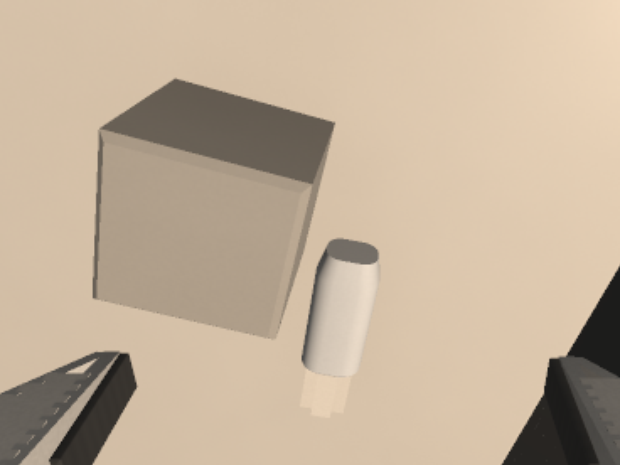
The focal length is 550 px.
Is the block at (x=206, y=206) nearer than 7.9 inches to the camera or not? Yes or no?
yes
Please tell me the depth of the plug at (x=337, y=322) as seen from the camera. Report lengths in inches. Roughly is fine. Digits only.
5
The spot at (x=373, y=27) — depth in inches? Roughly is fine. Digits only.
4
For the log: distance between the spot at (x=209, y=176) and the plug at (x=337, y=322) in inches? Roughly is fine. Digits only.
2
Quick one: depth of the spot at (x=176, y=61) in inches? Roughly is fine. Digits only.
5
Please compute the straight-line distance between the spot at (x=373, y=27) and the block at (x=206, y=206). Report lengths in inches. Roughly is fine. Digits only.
2
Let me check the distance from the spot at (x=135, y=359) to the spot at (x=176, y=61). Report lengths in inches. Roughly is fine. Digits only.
3
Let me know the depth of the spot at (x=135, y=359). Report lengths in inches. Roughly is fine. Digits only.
6
